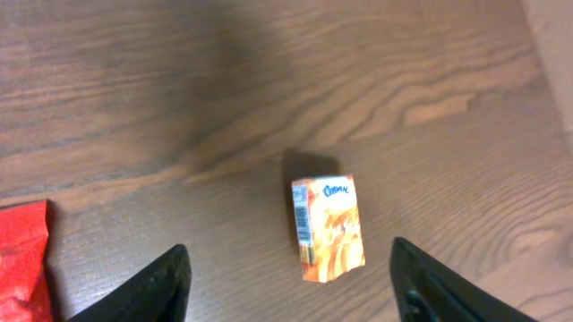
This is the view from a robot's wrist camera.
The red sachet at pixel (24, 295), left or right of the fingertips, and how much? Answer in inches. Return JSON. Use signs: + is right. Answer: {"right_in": -5.6}
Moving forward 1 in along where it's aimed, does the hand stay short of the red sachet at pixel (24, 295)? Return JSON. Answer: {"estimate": true}
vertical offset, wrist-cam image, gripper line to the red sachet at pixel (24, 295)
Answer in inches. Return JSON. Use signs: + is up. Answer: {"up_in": -2.5}
